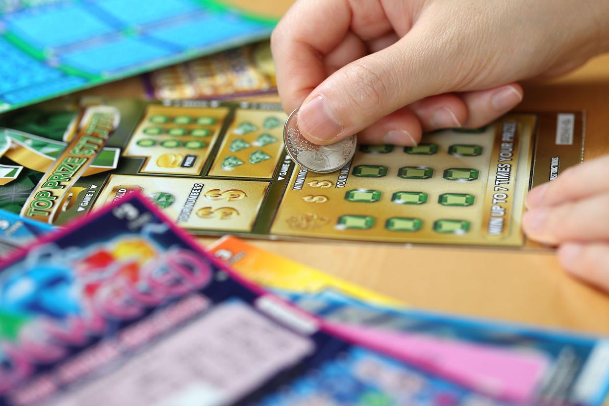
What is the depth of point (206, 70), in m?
0.578
